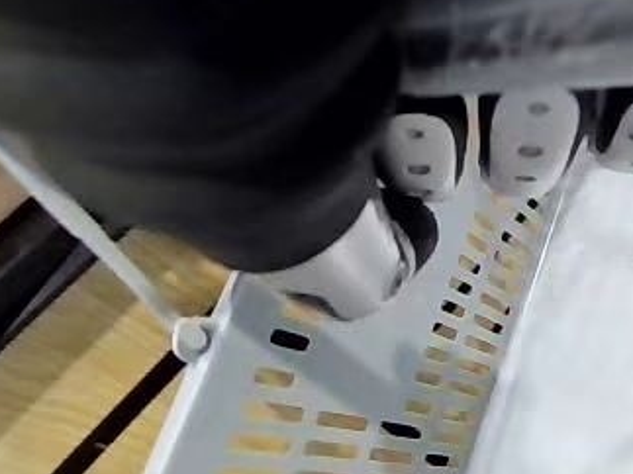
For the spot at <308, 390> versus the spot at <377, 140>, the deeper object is the spot at <308, 390>.
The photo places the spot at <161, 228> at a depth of 7.7 centimeters.
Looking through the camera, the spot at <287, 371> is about 25.1 centimeters away.
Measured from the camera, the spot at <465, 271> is 31.6 centimeters away.
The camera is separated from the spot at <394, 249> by 10.4 centimeters.
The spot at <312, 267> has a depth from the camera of 9.1 centimeters.
